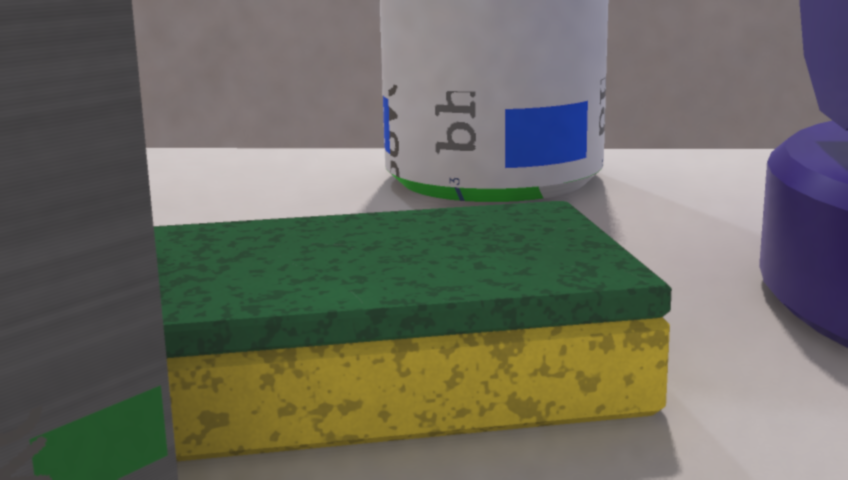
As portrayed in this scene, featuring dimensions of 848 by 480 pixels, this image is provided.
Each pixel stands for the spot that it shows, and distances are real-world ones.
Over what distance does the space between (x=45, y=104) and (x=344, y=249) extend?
91mm

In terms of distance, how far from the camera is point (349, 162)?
0.416 metres

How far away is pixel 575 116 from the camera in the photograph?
13.61 inches

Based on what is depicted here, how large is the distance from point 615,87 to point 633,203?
0.446 metres

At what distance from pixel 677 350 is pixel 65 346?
13.5 centimetres

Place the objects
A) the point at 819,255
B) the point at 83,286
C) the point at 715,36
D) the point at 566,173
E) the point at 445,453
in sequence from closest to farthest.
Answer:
1. the point at 83,286
2. the point at 445,453
3. the point at 819,255
4. the point at 566,173
5. the point at 715,36

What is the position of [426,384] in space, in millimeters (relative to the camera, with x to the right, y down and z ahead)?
(0, 25, 184)

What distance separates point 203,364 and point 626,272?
7.9cm

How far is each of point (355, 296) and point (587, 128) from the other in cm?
18.5

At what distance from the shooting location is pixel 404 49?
13.60 inches

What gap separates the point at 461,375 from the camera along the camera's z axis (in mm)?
185

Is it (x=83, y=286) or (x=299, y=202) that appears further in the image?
(x=299, y=202)

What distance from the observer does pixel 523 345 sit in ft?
0.608

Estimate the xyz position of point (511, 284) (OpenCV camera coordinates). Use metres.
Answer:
(0.016, 0.008, 0.191)

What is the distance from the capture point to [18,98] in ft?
0.417

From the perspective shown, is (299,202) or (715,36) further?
(715,36)

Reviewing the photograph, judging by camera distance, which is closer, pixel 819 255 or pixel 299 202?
pixel 819 255

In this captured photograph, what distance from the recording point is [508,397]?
0.188 meters

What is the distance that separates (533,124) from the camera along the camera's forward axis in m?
0.339

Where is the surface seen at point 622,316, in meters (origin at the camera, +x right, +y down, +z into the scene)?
(0.035, 0.014, 0.187)

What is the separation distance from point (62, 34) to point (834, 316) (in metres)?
0.166

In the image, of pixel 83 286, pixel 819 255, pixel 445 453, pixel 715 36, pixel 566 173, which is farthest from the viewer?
pixel 715 36

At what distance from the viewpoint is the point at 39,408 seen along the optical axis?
137 millimetres
